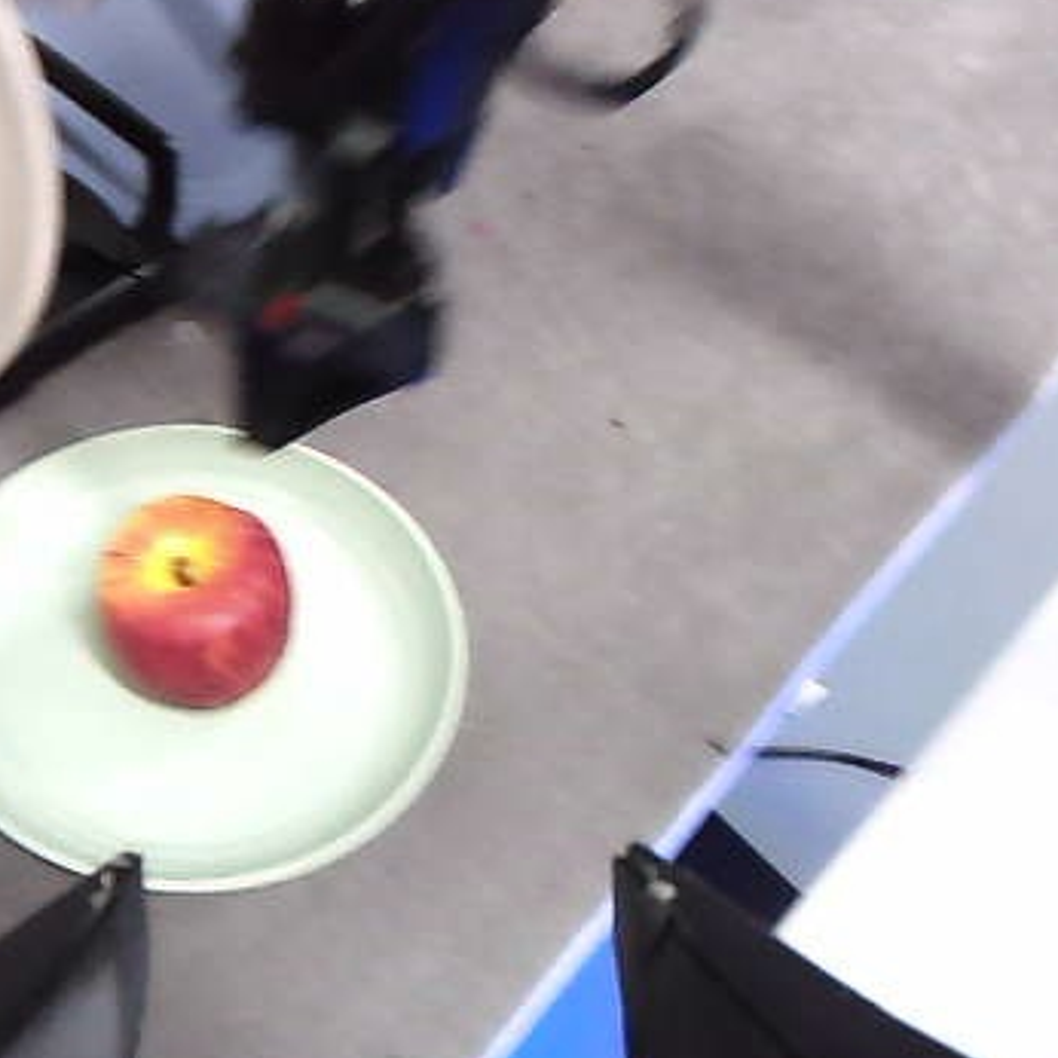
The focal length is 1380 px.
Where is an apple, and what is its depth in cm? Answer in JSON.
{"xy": [194, 591], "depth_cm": 48.0}
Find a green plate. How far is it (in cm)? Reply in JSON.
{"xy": [243, 796], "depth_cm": 49.7}
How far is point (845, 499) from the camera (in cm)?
59.6
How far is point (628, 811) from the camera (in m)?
0.511
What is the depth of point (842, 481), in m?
0.601
